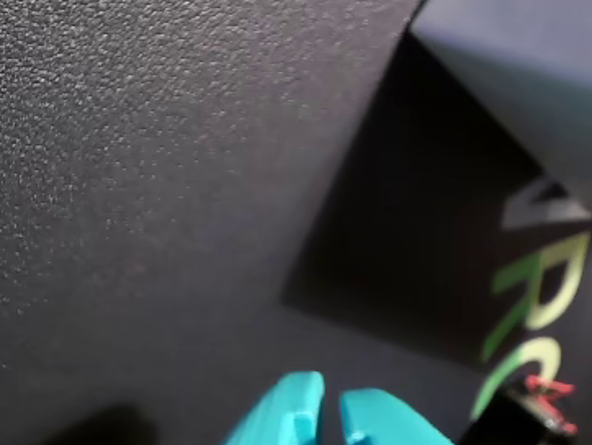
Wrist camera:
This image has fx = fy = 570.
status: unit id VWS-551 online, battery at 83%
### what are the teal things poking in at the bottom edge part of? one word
gripper

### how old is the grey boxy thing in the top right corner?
i can't tell its age from a photo.

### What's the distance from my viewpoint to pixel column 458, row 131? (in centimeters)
14.6

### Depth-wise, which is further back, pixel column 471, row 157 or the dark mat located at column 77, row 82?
pixel column 471, row 157

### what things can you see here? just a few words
teal gripper tips, a grey block-like object, a black surface with lettering, something dark with red bits

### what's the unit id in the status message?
it's VWS-551

